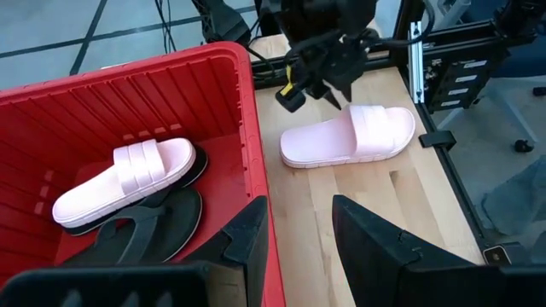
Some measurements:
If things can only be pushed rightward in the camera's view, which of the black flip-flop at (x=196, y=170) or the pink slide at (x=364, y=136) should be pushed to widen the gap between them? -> the pink slide
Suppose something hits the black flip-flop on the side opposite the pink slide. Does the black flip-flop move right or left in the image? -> right
